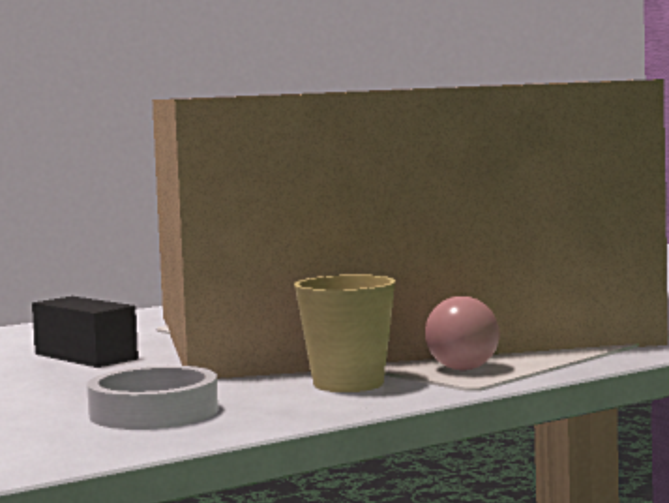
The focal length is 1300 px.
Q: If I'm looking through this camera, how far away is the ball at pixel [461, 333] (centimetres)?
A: 98
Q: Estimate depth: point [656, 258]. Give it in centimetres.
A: 108
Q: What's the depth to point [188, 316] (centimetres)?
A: 101
